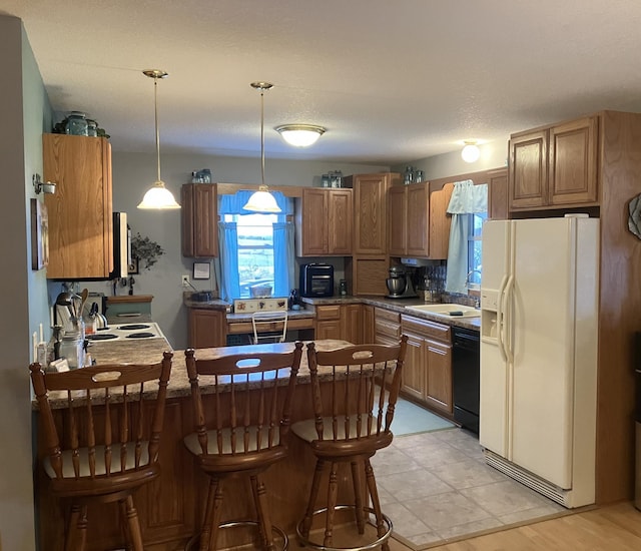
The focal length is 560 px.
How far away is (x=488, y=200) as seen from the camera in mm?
4695

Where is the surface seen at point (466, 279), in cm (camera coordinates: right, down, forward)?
(142, 3, 544)

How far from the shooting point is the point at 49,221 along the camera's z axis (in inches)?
117

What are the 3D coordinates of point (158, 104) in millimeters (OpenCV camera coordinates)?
(-1065, -1125, 3678)

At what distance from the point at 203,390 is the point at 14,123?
1356 millimetres

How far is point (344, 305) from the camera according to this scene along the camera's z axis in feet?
19.6

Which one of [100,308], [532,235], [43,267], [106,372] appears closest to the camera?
[106,372]

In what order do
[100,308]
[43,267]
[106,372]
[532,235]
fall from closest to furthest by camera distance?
[106,372] → [43,267] → [532,235] → [100,308]

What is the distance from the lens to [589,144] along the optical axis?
10.4 ft

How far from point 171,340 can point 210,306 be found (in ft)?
2.17

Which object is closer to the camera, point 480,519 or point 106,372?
point 106,372

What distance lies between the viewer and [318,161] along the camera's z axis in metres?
6.45

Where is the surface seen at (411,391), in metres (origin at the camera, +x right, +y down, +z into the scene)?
(0.85, 1.09, 5.26)

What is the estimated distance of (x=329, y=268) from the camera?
632 cm

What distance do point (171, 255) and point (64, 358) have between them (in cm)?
327

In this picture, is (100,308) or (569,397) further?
(100,308)

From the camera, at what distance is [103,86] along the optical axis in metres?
3.25

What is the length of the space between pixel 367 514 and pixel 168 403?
3.99ft

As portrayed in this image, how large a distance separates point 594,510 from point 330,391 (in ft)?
5.66

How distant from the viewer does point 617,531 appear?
117 inches

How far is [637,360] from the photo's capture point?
3213 mm

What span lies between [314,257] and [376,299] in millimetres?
975

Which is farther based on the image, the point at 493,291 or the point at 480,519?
the point at 493,291
